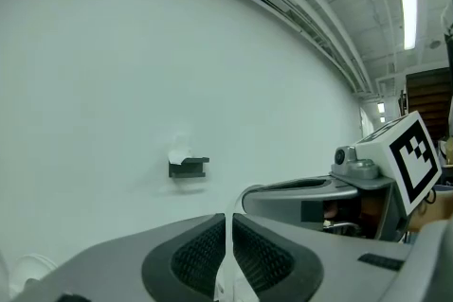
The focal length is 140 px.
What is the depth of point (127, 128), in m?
0.570
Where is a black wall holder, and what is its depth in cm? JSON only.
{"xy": [191, 167], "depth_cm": 70.7}
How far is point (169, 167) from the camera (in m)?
0.657
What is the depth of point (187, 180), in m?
0.705
